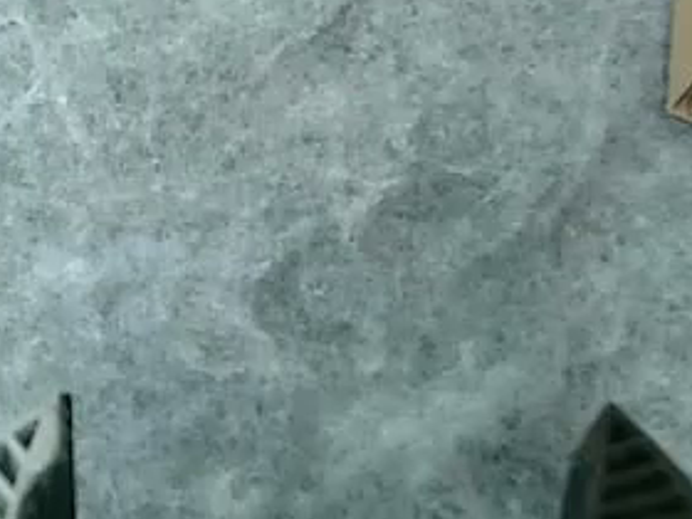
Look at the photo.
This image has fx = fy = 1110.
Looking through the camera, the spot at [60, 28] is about 17.4 cm away.
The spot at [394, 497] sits 15.5 cm from the camera.
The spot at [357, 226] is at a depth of 16.8 cm.
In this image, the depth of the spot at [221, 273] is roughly 16.4 cm.
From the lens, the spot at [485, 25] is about 18.2 cm away.
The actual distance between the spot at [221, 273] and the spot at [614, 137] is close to 6.4 cm.
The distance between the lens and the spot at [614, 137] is 17.7 cm.
